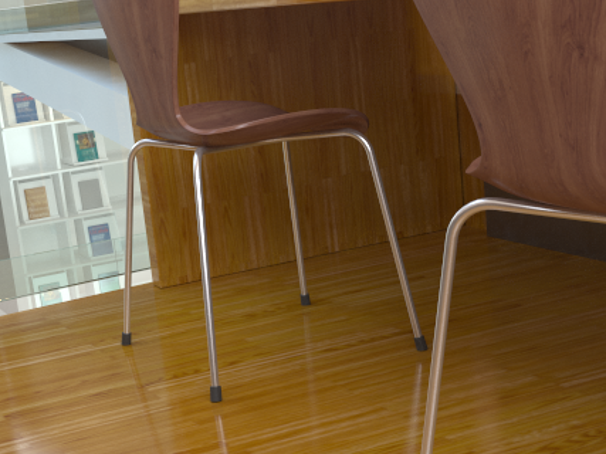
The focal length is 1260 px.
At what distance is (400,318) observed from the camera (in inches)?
87.3

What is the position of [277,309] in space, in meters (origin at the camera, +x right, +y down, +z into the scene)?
(-0.05, 0.16, 2.36)

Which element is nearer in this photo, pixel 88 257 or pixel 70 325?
pixel 70 325

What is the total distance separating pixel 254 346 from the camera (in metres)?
2.13

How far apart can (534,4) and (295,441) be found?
2.60 feet

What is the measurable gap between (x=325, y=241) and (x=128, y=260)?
0.71m

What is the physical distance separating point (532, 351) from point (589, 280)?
1.44 ft

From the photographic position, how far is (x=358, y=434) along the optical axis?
167 centimetres

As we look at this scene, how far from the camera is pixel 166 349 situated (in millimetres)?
2165

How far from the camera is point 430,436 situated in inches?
52.3

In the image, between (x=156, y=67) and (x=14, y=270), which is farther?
(x=14, y=270)

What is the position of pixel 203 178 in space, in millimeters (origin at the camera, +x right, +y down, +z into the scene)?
(-209, -102, 2642)

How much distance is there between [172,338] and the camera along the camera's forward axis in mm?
2233

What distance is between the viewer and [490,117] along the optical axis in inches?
46.1

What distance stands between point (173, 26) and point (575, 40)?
889mm

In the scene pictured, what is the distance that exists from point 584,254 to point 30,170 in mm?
1114

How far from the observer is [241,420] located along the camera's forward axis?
1.76m

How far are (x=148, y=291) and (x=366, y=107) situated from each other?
64 cm

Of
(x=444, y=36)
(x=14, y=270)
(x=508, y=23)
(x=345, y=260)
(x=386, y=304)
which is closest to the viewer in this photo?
(x=508, y=23)

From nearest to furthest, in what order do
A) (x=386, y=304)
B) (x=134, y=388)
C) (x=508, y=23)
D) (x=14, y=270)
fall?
(x=508, y=23) → (x=134, y=388) → (x=386, y=304) → (x=14, y=270)

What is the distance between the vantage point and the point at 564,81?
1058 mm

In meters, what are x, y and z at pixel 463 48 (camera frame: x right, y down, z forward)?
(0.15, -0.16, 1.17)

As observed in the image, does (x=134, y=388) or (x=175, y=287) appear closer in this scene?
(x=134, y=388)
